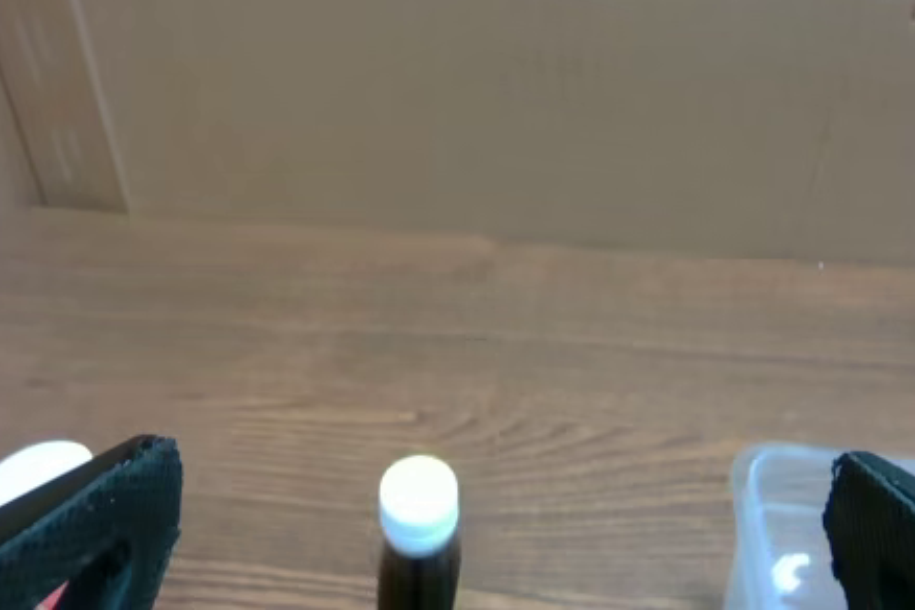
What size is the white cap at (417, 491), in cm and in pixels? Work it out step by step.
Actual span ≈ 3.6 cm
Edges: (415, 456), (422, 556)
Span in the image = sqrt((422 - 415)^2 + (556 - 456)^2) = 100 px
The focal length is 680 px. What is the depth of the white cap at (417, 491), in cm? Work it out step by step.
Depth = focal length * actual span / span in the image = 680 * 3.6 / 100 = 24.5 cm
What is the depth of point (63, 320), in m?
0.524
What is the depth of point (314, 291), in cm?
57.6
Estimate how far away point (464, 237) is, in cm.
67.0
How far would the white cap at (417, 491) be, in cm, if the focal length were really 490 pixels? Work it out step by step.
Depth = focal length * actual span / span in the image = 490 * 3.6 / 100 = 17.6 cm
